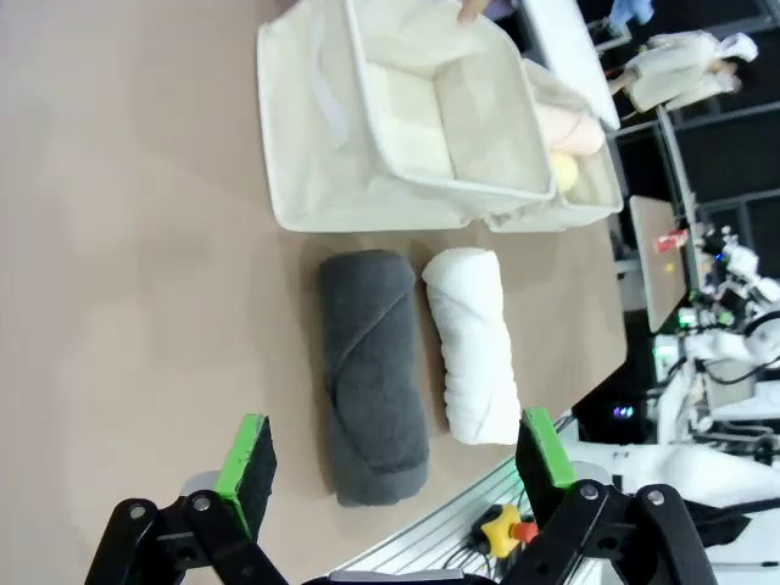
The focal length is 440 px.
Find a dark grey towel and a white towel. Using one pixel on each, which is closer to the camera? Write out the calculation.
Dark grey towel: at (367, 287), depth ~ 35.1 cm
White towel: at (461, 277), depth ~ 43.6 cm
Compare the depths: 35.1 < 43.6
Answer: dark grey towel
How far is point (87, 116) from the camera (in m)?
0.26
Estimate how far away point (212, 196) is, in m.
0.33
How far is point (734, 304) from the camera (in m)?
0.78
